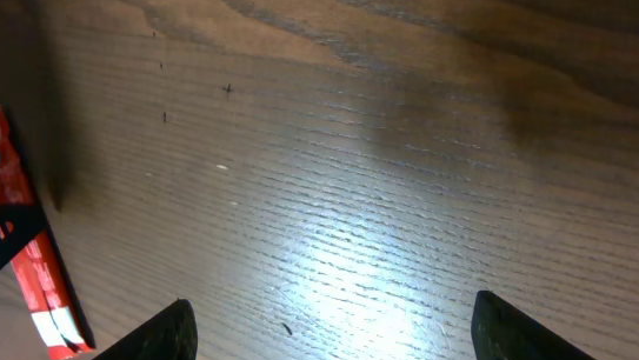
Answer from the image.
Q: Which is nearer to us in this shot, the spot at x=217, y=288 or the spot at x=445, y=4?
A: The spot at x=445, y=4
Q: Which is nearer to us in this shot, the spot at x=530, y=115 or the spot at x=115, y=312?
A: The spot at x=530, y=115
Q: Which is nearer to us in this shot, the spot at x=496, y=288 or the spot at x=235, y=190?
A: The spot at x=496, y=288
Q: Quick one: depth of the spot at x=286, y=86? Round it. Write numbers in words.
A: Sixteen centimetres
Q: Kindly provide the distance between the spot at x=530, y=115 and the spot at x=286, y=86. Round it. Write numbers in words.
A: Nine centimetres
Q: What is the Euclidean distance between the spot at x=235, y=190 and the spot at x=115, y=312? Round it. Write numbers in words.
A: Twelve centimetres
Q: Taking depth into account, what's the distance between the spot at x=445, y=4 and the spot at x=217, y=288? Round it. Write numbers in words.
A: Sixteen centimetres
